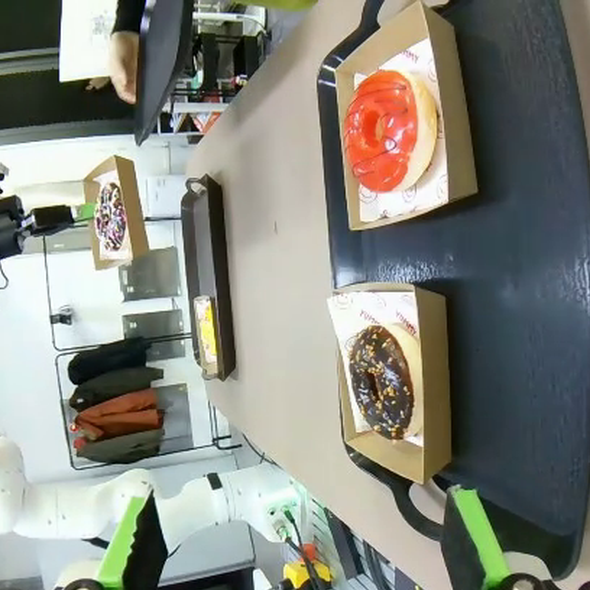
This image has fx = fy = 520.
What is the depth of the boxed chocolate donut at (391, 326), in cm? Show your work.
Real span ≈ 15.0 cm
Edges: (386, 284), (394, 472)
Apparent span = √((394 - 386)² + (472 - 284)²) = 188 px
Depth = focal length × real span / apparent span = 520 × 15.0 / 188 = 41.5 cm
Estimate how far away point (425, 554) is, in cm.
44.4
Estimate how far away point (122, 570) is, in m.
0.105
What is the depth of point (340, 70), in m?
0.395
